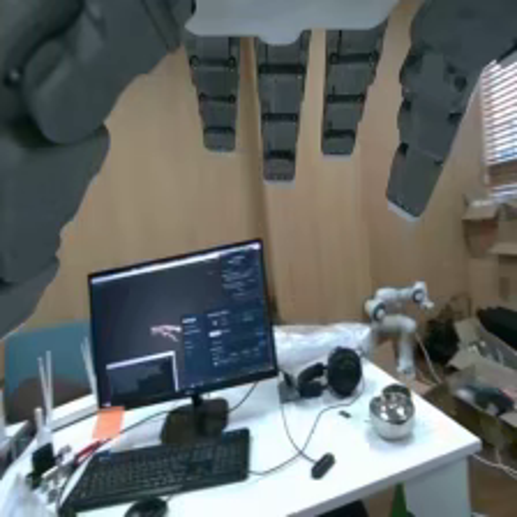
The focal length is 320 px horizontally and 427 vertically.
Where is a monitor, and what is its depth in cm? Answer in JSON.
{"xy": [183, 326], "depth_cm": 96.6}
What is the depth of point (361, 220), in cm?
257.9
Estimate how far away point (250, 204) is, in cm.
277.0
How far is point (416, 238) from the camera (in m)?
3.054
